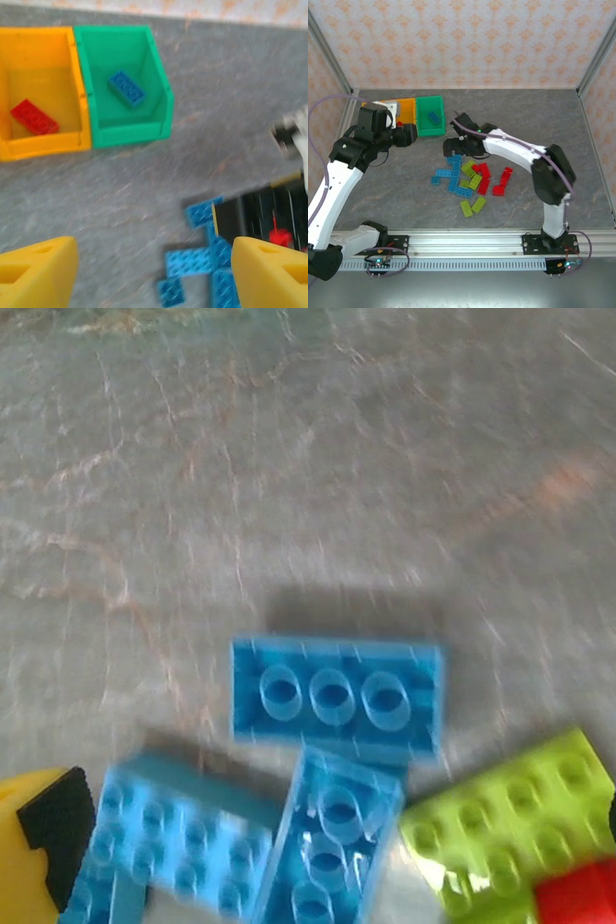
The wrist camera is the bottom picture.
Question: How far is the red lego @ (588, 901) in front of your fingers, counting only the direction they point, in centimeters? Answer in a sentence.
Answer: In the pointing direction, the distance still to close between the jaws and the red lego @ (588, 901) is 2.0 cm.

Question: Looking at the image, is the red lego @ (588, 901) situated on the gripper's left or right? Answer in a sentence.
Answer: To reach the red lego @ (588, 901), the hand has to go right.

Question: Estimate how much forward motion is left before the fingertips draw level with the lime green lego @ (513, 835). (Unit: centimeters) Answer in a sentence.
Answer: To be level with the lime green lego @ (513, 835), the gripper must still advance 4.0 cm.

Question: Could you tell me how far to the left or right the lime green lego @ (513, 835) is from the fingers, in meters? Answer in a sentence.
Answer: The arm's lateral step to align the jaws with the lime green lego @ (513, 835) is 0.048 m to the right.

